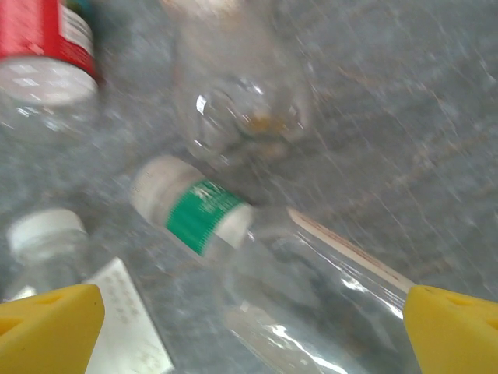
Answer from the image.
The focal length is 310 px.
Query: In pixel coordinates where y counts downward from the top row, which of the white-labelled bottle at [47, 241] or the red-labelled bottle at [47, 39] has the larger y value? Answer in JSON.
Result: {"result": "the white-labelled bottle"}
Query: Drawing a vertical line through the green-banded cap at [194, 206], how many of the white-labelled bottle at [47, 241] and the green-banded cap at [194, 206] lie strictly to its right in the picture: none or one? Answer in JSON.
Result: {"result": "none"}
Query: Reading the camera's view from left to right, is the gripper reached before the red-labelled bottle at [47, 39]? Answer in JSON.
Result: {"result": "no"}
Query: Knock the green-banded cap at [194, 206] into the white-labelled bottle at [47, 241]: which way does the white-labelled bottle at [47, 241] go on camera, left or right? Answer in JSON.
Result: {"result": "left"}
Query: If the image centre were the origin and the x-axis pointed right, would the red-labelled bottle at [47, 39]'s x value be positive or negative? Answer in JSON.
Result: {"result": "negative"}
